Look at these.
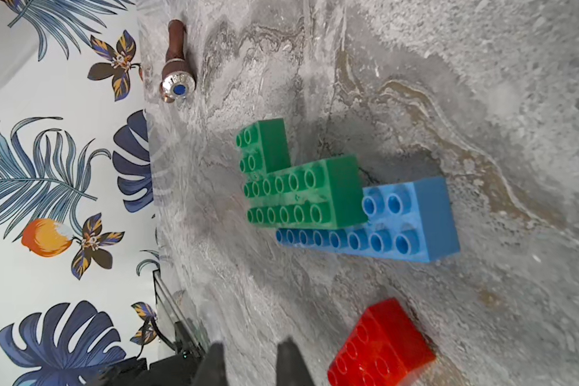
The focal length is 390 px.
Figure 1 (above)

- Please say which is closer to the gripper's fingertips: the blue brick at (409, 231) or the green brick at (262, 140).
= blue brick
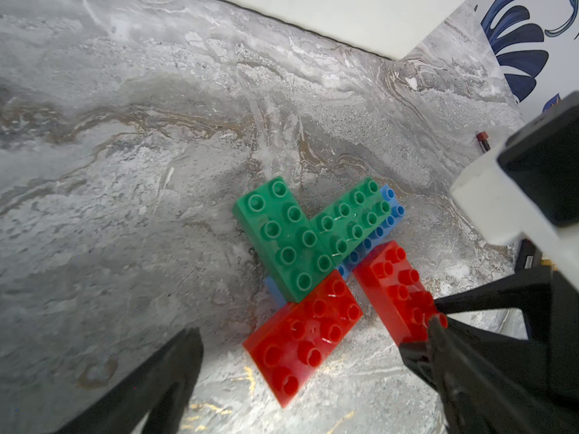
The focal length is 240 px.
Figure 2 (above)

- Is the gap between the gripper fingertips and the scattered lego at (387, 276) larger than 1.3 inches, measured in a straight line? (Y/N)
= Y
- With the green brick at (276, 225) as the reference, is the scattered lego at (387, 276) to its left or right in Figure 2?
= right
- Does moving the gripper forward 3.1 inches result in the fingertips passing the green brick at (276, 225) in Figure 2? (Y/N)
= Y
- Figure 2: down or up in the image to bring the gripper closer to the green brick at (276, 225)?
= up
